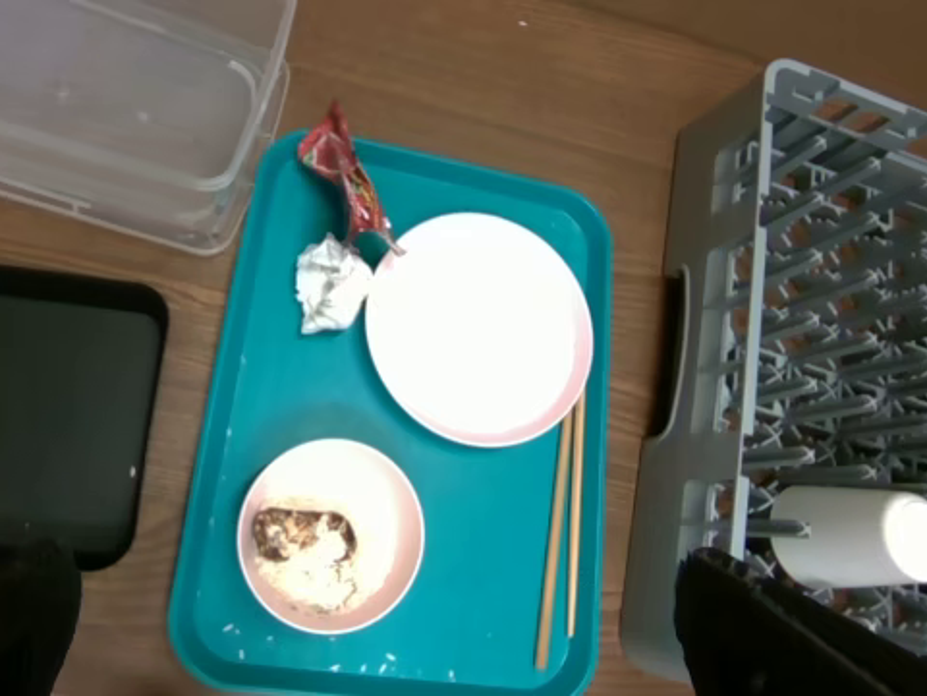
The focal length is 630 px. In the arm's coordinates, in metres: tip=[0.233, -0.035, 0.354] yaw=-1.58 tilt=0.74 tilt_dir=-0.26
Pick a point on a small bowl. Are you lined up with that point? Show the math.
Small bowl: pixel (337, 472)
Spot straight below the gripper: (259, 527)
Gap right in the image: about 0.052 m
Gap up in the image: about 0.037 m
Image right, in the arm's axes = (cos(yaw), sin(yaw)) = (cos(-1.58), sin(-1.58)) = (-0.009, -1.000)
Image up, in the arm's axes = (-sin(yaw), cos(yaw)) = (1.000, -0.009)
Move = gap right * image right + gap up * image up = 0.052 * (-0.009, -1.000) + 0.037 * (1.000, -0.009) = (0.037, -0.052) m
Goal = tip + move = (0.233, -0.035) + (0.037, -0.052) = (0.270, -0.087) m
Length of the move = sqrt(0.037^2 + (-0.052)^2) = 0.064 m
Lined up (within 0.02 m)? 0.064 >= 0.02, so no
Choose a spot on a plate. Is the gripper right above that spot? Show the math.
Plate: pixel (479, 327)
Spot straight below the gripper: (259, 527)
Gap right in the image: about 0.166 m
Gap up in the image: about 0.156 m
Image right, in the arm's axes = (cos(yaw), sin(yaw)) = (cos(-1.58), sin(-1.58)) = (-0.009, -1.000)
Image up, in the arm's axes = (-sin(yaw), cos(yaw)) = (1.000, -0.009)
Move = gap right * image right + gap up * image up = 0.166 * (-0.009, -1.000) + 0.156 * (1.000, -0.009) = (0.155, -0.167) m
Goal = tip + move = (0.233, -0.035) + (0.155, -0.167) = (0.388, -0.202) m
Length of the move = sqrt(0.155^2 + (-0.167)^2) = 0.228 m
Lined up (within 0.02 m)? 0.228 >= 0.02, so no
